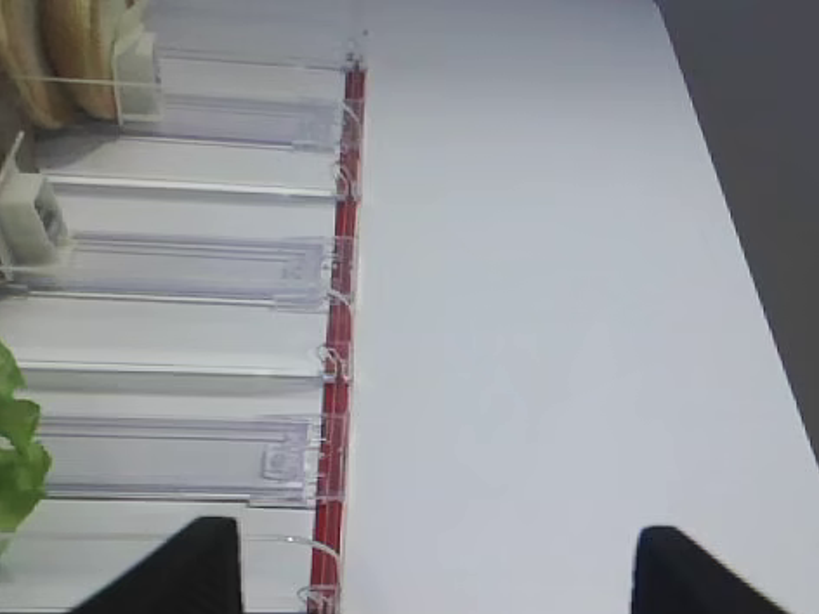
Query: the red strip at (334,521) less than 10 inches from the end effector fingertips
(1) No
(2) Yes
Result: 2
